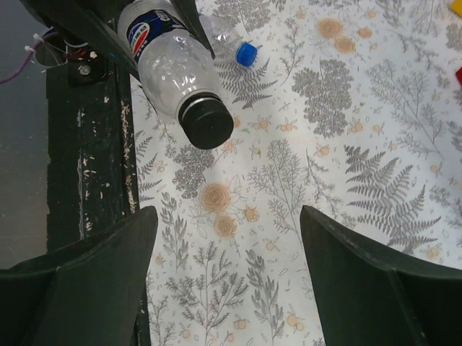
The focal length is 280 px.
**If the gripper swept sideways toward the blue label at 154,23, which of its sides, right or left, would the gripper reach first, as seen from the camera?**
Right

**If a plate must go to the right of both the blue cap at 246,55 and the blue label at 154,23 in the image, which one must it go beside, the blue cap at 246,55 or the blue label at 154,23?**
The blue cap

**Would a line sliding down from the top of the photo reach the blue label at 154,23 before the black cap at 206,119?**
Yes

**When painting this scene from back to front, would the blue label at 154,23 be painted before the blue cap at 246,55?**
No

